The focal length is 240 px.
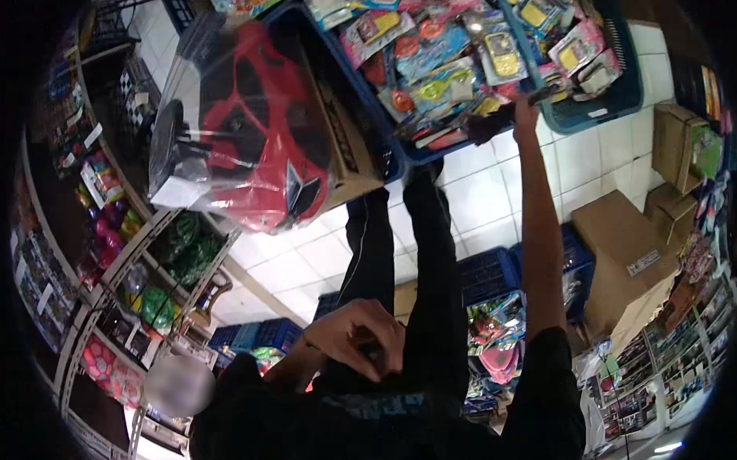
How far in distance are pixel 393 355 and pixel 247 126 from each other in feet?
1.361

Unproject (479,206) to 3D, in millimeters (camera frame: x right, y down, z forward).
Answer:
(545, -114, 1094)

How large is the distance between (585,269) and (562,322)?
1285 millimetres

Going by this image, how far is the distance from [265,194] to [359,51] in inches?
15.56

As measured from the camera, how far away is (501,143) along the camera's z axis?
3.007 feet

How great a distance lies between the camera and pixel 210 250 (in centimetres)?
110.1

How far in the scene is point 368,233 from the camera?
67.7 centimetres

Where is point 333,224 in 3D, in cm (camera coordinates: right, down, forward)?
(-18.9, -3.2, 131.0)

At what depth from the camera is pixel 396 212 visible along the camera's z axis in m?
1.269

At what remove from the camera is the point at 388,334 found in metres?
0.199

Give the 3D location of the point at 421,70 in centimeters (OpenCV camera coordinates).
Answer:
(12.0, -37.6, 46.7)

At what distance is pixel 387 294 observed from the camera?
0.593 m

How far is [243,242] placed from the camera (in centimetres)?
163.9

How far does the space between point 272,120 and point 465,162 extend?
2.750 feet

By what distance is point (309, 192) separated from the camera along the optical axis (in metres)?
0.428

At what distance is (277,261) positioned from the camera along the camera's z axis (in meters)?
1.582
